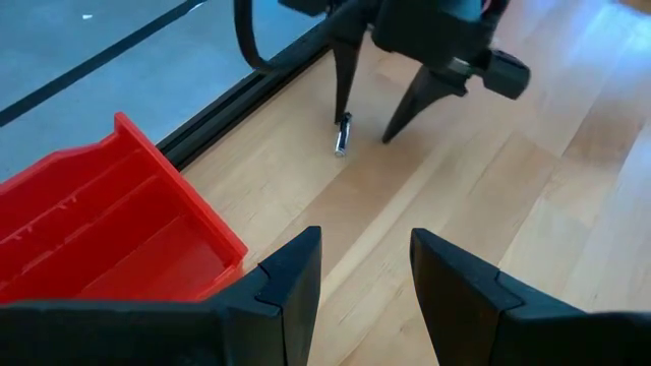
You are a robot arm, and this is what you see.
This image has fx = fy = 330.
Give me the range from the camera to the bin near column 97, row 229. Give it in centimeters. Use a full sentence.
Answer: The estimated depth of the bin near column 97, row 229 from the camera is 19.9 cm.
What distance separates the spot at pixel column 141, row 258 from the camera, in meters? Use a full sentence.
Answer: In camera coordinates, the spot at pixel column 141, row 258 has a depth of 0.236 m.
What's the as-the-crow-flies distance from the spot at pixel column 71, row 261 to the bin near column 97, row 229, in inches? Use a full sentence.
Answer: Between the spot at pixel column 71, row 261 and the bin near column 97, row 229, the distance is 1.0 in.
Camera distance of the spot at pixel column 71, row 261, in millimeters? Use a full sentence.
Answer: The spot at pixel column 71, row 261 is at a depth of 200 mm.
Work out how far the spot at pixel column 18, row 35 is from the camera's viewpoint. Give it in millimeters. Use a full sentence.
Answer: The camera is separated from the spot at pixel column 18, row 35 by 1473 mm.
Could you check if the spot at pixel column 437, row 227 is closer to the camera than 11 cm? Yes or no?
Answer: no
